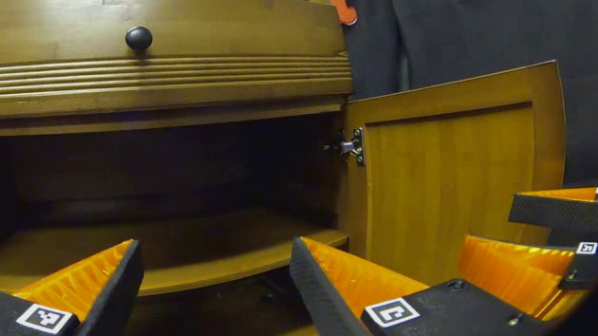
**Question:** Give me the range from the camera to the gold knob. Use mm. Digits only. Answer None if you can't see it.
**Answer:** None

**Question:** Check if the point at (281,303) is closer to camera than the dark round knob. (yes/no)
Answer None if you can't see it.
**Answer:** no

